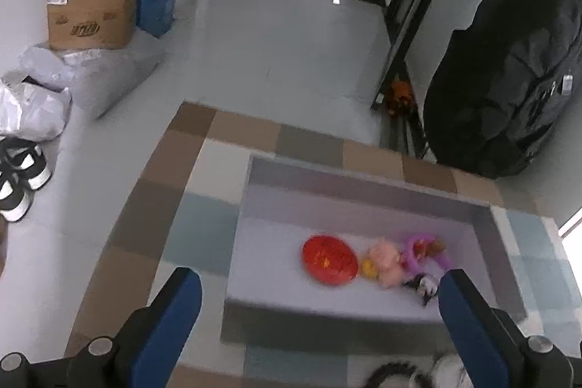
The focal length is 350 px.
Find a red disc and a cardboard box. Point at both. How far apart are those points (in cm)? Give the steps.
Red disc: at (329, 260), depth ≈ 23.9 cm
Cardboard box: at (93, 8), depth ≈ 73.3 cm
Difference across the image ≈ 83.5 cm
Depth difference = 73.3 − 23.9 = 49.4 cm
Total distance = √(difference across the image² + depth difference²) = √(83.5² + 49.4²) = 97.0 cm
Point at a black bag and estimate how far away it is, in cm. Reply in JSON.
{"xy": [517, 70], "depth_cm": 43.8}
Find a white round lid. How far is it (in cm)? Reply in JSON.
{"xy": [455, 376], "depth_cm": 20.3}
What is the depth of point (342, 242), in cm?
25.4
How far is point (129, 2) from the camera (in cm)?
80.6
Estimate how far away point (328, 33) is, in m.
1.616
